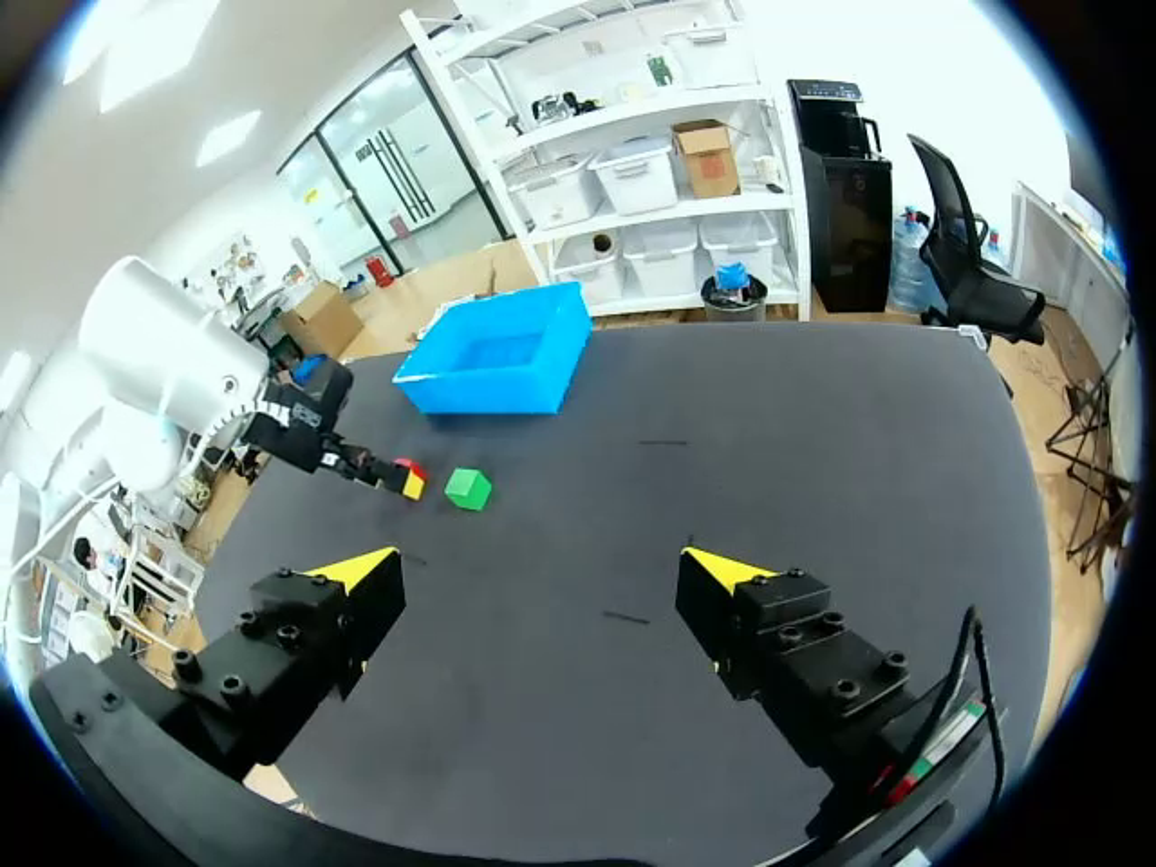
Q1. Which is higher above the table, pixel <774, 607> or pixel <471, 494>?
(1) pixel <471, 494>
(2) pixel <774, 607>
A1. 2

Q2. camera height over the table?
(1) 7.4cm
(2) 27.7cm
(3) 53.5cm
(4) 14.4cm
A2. 2

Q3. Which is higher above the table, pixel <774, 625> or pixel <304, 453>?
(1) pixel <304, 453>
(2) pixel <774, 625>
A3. 2

